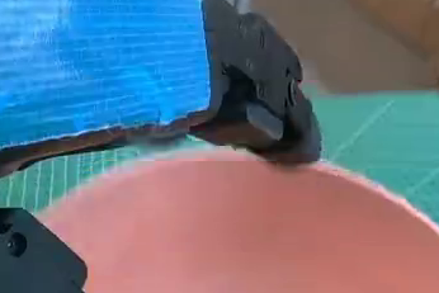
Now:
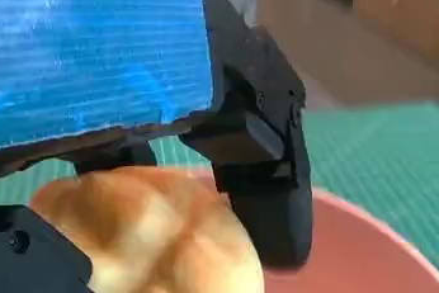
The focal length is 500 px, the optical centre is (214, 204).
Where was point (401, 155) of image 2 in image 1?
[406, 140]
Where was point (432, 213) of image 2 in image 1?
[436, 196]
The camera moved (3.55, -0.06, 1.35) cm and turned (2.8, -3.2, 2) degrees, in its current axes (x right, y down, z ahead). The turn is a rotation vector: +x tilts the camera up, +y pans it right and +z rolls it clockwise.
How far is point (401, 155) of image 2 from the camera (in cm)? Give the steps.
Match in image 1: (406, 140)
Lens distortion: small
With the camera's turn undone = (406, 140) rotated by (-2.8, 3.2, -2) degrees = (436, 156)
Shift in x = 436 - 401 = 35 px
Pixels from centre = 436 - 214 = 222 px
Depth = (focal length · move right - pixels from centre · move ahead) / shift = (500 · 3.55 - 222 · 1.35) / 35 = (1775 - 299.7) / 35 = 1475.3 / 35 = 42.2 cm
